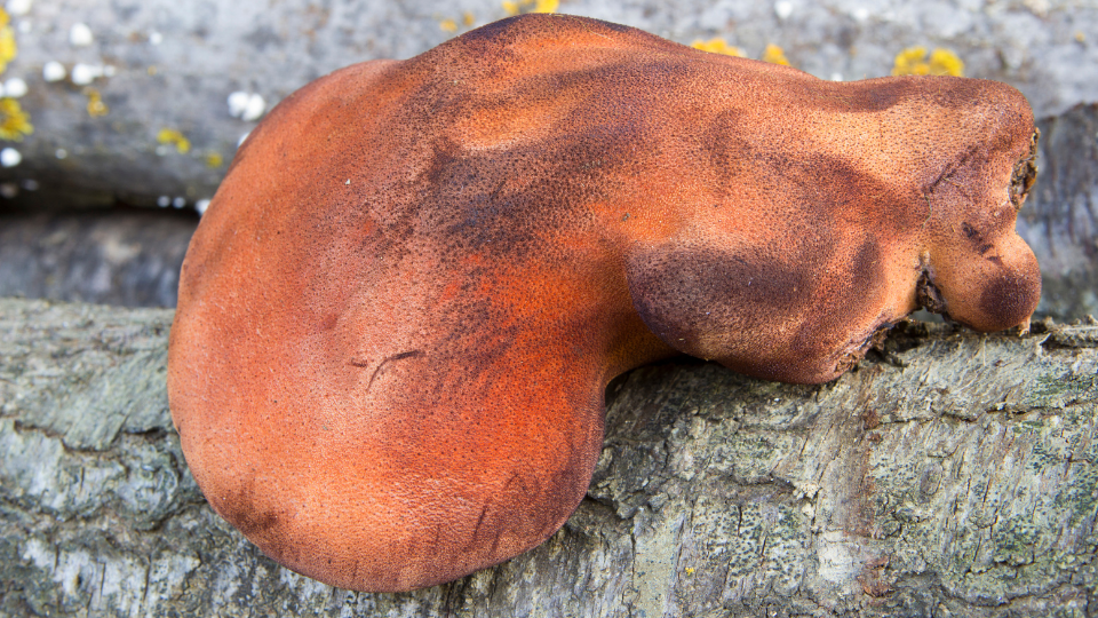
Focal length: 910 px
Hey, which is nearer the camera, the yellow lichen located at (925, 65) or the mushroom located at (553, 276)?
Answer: mushroom
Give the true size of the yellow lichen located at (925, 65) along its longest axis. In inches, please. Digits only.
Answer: 0.7
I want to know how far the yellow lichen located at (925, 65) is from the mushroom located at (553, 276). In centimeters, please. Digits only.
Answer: 15.7
